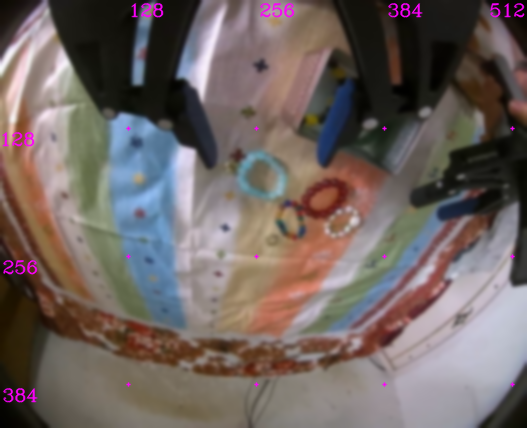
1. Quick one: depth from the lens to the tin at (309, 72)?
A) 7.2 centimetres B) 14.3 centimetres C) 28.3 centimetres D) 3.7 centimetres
B
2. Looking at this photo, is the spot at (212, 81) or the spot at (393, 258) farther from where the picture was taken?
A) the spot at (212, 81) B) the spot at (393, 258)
B
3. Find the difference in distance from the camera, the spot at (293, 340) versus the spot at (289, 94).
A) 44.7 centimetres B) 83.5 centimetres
A
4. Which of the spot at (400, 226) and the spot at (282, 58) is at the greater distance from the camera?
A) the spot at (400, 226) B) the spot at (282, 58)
A
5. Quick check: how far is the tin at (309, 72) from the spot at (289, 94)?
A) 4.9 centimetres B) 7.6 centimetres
A
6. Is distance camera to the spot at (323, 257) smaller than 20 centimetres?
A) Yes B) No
B
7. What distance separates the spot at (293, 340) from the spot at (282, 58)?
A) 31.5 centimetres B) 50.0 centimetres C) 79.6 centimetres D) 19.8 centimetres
C
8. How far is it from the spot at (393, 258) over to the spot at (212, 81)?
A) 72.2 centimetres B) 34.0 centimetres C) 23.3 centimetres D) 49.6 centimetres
D
